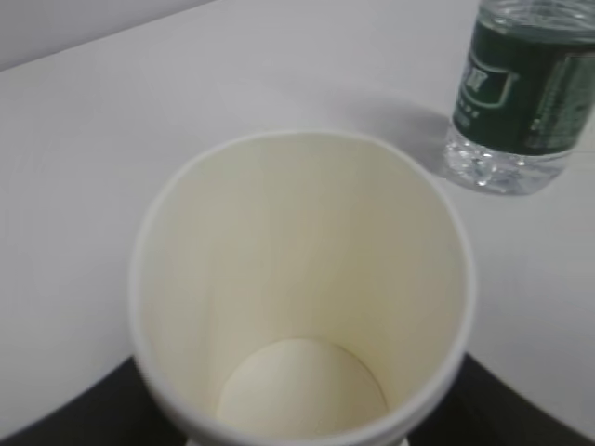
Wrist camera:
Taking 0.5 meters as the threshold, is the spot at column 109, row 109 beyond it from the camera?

No

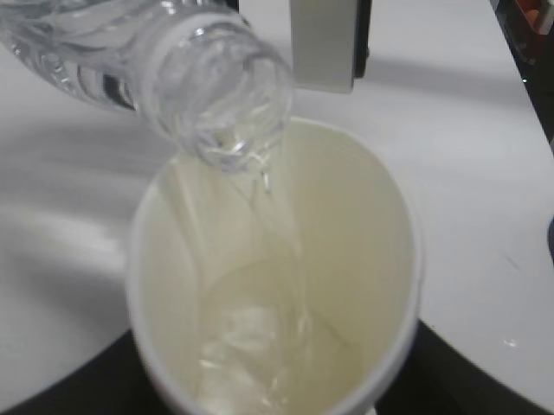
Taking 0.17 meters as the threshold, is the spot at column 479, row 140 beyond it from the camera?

Yes

